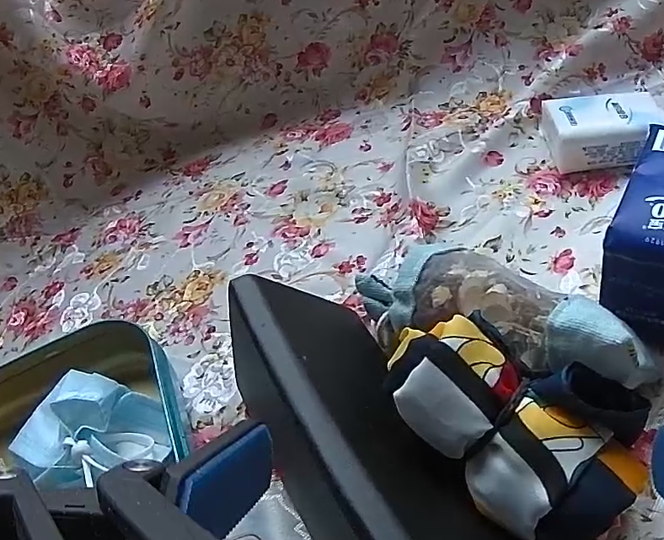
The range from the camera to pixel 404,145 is 0.399 m.
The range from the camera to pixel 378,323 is 0.257 m.
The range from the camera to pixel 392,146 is 0.403 m.
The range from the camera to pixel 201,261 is 0.365 m.
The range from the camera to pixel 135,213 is 0.427 m.
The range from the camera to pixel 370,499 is 0.169 m.
